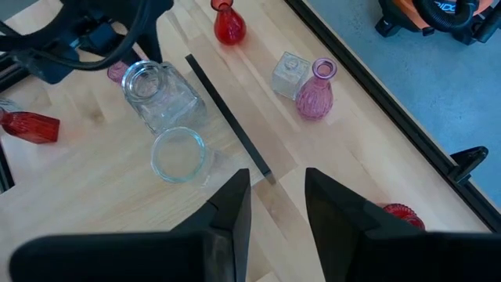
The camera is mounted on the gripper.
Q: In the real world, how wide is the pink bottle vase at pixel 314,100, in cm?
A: 5.2 cm
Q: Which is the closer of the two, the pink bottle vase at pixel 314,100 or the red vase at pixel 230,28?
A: The pink bottle vase
